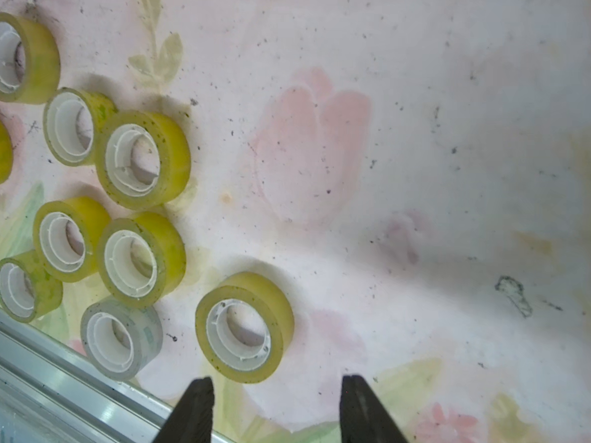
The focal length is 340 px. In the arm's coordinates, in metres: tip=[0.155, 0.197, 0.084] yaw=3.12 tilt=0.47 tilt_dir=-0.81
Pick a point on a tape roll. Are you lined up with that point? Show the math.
Tape roll: pixel (246, 292)
Where the gripper would land: (327, 295)
Gap right in the picture ~ -0.036 m
Gap up in the picture ~ 0.002 m
Picture right, in the arm's axes = (cos(yaw), sin(yaw)) = (cos(3.12), sin(3.12)) = (-1.000, 0.022)
Picture up, in the arm's axes = (-sin(yaw), cos(yaw)) = (-0.022, -1.000)
Move = gap right * picture right + gap up * picture up = -0.036 * (-1.000, 0.022) + 0.002 * (-0.022, -1.000) = (0.036, -0.003) m
Goal = tip + move = (0.155, 0.197) + (0.036, -0.003) = (0.191, 0.194) m
Distance to move = sqrt(0.036**2 + (-0.003)**2) = 0.036 m
Lined up (within 0.02 m)? 0.036 >= 0.02, so no
